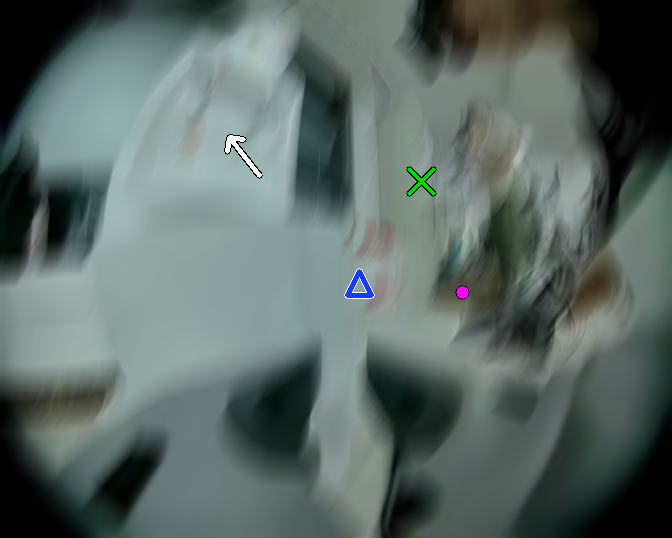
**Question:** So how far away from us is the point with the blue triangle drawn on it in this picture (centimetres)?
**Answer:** 55.1

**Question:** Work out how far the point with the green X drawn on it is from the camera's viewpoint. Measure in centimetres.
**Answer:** 102.5

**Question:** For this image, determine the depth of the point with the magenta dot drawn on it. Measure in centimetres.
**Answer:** 137.0

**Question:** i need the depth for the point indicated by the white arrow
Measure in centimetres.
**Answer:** 20.3

